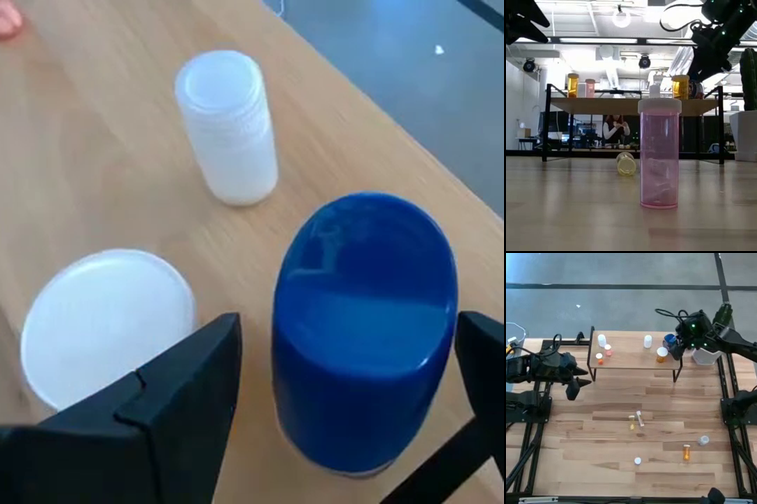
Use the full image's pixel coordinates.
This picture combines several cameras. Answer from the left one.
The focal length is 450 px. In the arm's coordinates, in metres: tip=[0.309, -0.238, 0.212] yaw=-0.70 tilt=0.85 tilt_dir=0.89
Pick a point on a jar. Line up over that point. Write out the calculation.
Jar: at (363, 325)
Going straight down, the gripper lands at: (357, 328)
Offset right in the image ≈ 0.000 m
Offset up in the image ≈ -0.004 m
Image right, in the arm's axes = (cos(yaw), sin(yaw)) = (cos(-0.70), sin(-0.70)) = (0.765, -0.644)
Image up, in the arm's axes = (-sin(yaw), cos(yaw)) = (0.644, 0.765)
Move = offset right · image right + offset up · image up = 0.000 · (0.765, -0.644) + (-0.004) · (0.644, 0.765) = (-0.003, -0.003) m
Goal = tip + move = (0.309, -0.238) + (-0.003, -0.003) = (0.306, -0.241) m
Length of the move = √((-0.003)² + (-0.003)²) = 0.004 m
Lined up already (within 0.02 m)? 0.004 < 0.02, so yes
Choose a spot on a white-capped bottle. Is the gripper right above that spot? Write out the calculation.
White-capped bottle: at (227, 129)
Going straight down, the gripper lands at: (357, 328)
Offset right in the image ≈ -0.042 m
Offset up in the image ≈ 0.080 m
Image right, in the arm's axes = (cos(yaw), sin(yaw)) = (cos(-0.70), sin(-0.70)) = (0.765, -0.644)
Image up, in the arm's axes = (-sin(yaw), cos(yaw)) = (0.644, 0.765)
Move = offset right · image right + offset up · image up = -0.042 · (0.765, -0.644) + 0.080 · (0.644, 0.765) = (0.019, 0.088) m
Goal = tip + move = (0.309, -0.238) + (0.019, 0.088) = (0.328, -0.150) m
Length of the move = √(0.019² + 0.088²) = 0.090 m
Lined up (within 0.02 m)? 0.090 ≥ 0.02, so no
